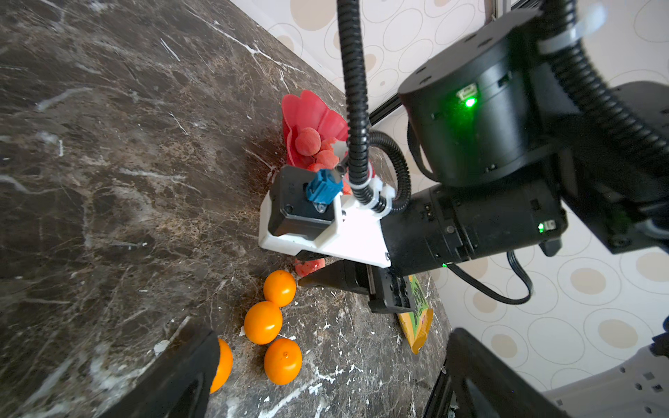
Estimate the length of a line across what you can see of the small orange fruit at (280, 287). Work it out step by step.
Real size ≈ 3.2 cm
Edge pixels: (266, 279), (294, 296)
Size in pixels = √((294 − 266)² + (296 − 279)²) = 33 px
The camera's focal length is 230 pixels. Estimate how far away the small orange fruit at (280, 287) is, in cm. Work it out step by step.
Distance from the camera = focal length × real size / size in pixels = 230 × 3.2 / 33 = 22.3 cm
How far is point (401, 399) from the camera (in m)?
0.351
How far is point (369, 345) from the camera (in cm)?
34.1
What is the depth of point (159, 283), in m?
0.175
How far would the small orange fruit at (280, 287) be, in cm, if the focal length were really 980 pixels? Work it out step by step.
Distance from the camera = focal length × real size / size in pixels = 980 × 3.2 / 33 = 95.0 cm
